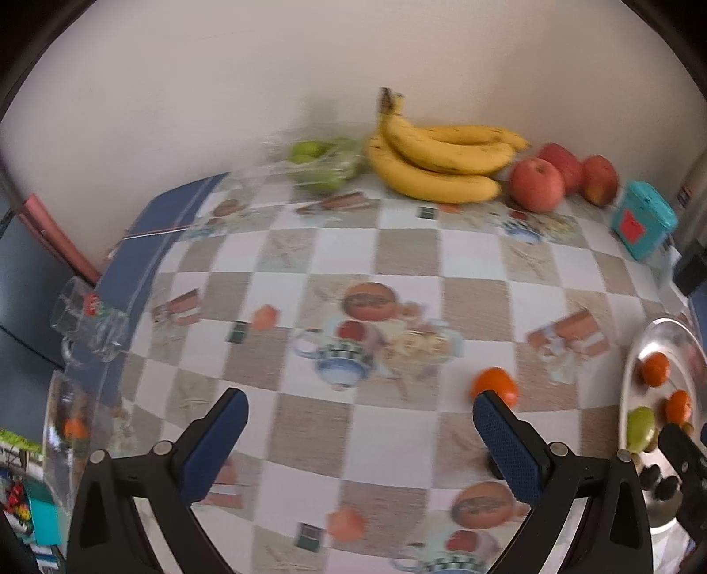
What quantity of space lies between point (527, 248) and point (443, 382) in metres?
0.175

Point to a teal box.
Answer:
(643, 225)

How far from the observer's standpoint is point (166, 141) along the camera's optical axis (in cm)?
37.9

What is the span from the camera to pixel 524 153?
1.044 feet

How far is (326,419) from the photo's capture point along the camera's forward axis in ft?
0.665

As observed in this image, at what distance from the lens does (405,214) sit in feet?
0.964

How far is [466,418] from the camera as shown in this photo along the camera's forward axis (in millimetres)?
186

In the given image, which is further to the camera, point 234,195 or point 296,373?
point 234,195

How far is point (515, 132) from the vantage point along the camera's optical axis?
301 millimetres

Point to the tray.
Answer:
[659, 336]

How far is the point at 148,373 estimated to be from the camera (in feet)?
0.812

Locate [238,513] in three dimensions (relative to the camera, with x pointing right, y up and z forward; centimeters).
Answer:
(-10.2, -17.2, 16.6)

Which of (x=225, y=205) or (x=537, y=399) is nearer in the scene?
(x=537, y=399)

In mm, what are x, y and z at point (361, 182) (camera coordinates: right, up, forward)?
(4, 177, 345)

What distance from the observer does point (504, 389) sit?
0.529 feet

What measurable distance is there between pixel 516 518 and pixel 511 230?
11.23 inches

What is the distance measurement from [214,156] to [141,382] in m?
0.428

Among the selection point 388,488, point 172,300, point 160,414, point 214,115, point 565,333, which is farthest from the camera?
point 214,115

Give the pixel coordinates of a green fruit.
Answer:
[641, 428]

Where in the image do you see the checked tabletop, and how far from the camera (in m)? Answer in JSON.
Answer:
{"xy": [411, 261], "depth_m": 0.261}

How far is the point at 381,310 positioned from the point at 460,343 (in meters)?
0.076
